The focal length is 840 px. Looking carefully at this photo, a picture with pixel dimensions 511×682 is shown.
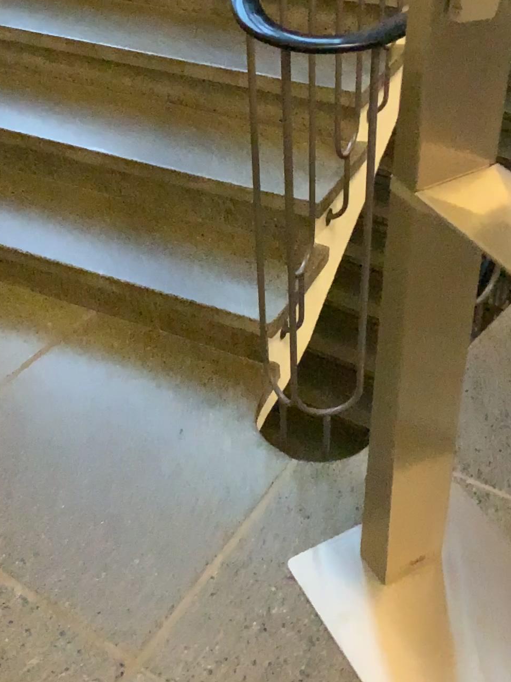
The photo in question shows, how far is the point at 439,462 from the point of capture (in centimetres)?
149

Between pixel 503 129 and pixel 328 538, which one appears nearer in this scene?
pixel 328 538

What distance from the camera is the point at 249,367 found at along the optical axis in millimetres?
2069

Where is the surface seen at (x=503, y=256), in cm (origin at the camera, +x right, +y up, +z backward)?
(28, 10, -96)

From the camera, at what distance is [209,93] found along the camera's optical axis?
2.41m

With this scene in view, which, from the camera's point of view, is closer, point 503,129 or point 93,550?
point 93,550

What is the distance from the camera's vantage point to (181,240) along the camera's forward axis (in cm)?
219

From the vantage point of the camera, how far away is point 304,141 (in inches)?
87.3

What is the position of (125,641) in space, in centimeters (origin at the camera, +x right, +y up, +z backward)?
(-23, -52, -152)

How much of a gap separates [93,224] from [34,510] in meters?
0.84

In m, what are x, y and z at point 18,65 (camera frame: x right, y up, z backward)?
(-0.77, 0.90, -2.68)

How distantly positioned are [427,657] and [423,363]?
54 centimetres

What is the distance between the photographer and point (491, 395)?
76.3 inches

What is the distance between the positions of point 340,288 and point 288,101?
26.1 inches

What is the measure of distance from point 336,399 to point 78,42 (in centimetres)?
139

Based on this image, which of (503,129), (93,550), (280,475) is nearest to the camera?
(93,550)

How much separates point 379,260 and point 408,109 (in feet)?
0.79

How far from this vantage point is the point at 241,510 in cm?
173

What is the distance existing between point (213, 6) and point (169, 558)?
68.2 inches

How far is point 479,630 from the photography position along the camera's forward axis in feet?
4.94

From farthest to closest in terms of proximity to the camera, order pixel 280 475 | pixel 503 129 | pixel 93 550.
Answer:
pixel 503 129 → pixel 280 475 → pixel 93 550

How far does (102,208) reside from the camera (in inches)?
91.1
